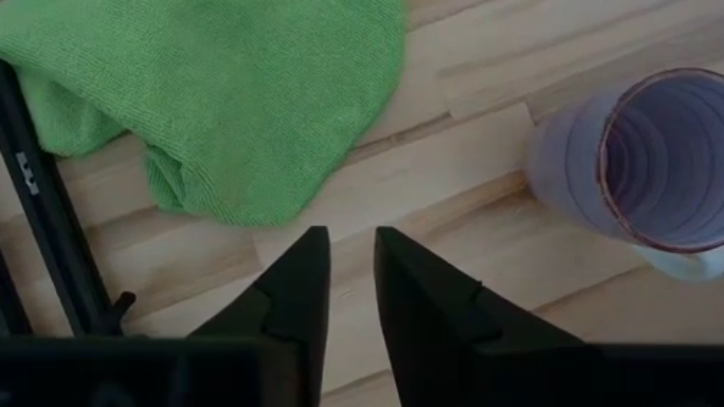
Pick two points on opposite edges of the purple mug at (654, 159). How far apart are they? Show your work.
True size ≈ 8.8 cm
Opposite edges: (614, 237), (703, 69)
Size in the image = sqrt((703 - 614)^2 + (237 - 69)^2) = 190 px
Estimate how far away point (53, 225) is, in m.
0.287
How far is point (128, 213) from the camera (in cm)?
30.7
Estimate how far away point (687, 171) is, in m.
0.252
